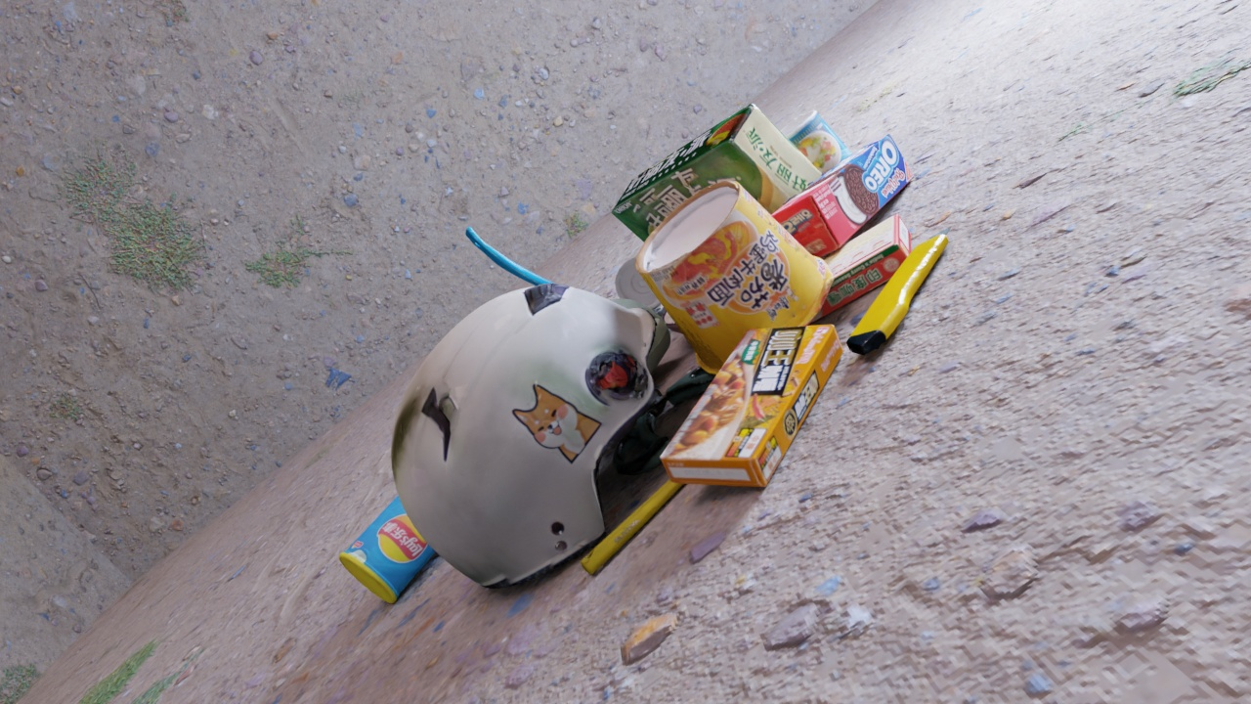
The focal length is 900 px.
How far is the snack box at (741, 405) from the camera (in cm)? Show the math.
Edge pixels: (814, 324), (706, 485)
Physical span across the line of sight ≈ 13.6 cm
Span in pixels = sqrt((814 - 706)^2 + (485 - 324)^2) = 194 px
Depth = focal length * physical span / span in pixels = 900 * 13.6 / 194 = 63.1 cm
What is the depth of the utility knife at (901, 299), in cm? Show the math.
Edge pixels: (941, 234), (858, 353)
Physical span across the line of sight ≈ 10.8 cm
Span in pixels = sqrt((941 - 858)^2 + (353 - 234)^2) = 145 px
Depth = focal length * physical span / span in pixels = 900 * 10.8 / 145 = 67.0 cm
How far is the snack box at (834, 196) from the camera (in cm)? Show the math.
Edge pixels: (793, 236), (903, 157)
Physical span across the line of sight ≈ 13.1 cm
Span in pixels = sqrt((903 - 793)^2 + (236 - 157)^2) = 135 px
Depth = focal length * physical span / span in pixels = 900 * 13.1 / 135 = 87.3 cm
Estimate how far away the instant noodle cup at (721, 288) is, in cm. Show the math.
Edge pixels: (710, 185), (802, 326)
Physical span across the line of sight ≈ 14.0 cm
Span in pixels = sqrt((802 - 710)^2 + (326 - 185)^2) = 168 px
Depth = focal length * physical span / span in pixels = 900 * 14.0 / 168 = 75.0 cm
